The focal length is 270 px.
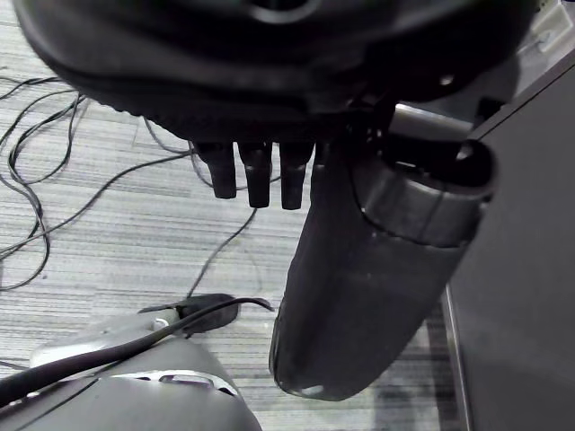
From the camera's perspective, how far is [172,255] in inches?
24.28

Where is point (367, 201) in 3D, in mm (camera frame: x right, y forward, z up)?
(15, 62, 5)

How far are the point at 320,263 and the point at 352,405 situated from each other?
657mm

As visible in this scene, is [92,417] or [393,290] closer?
[393,290]

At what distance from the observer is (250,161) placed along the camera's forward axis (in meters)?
0.128

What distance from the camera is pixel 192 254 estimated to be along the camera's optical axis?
625 millimetres

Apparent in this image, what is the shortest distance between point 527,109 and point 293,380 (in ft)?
1.195

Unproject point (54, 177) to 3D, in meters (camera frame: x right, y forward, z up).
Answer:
(-0.563, 0.618, 0.109)

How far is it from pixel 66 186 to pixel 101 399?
69.0cm

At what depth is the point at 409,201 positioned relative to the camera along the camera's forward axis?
58 millimetres

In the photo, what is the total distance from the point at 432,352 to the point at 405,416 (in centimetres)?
15.7

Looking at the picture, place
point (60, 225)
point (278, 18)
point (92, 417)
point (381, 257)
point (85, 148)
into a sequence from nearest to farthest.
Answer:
point (278, 18) < point (381, 257) < point (92, 417) < point (60, 225) < point (85, 148)

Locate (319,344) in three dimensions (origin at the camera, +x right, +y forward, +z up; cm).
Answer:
(0.6, 8.9, -3.9)

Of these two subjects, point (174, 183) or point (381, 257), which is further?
point (174, 183)

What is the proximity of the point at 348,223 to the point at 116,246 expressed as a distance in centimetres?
68.1

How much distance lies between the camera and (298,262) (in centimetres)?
9.0

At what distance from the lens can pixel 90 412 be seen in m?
0.107

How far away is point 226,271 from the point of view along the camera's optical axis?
2.059 ft

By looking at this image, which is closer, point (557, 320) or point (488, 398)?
point (557, 320)

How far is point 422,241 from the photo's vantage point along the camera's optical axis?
63mm

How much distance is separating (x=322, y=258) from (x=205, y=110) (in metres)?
0.047

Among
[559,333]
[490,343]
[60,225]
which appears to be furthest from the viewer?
[60,225]

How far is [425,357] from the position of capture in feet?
2.181
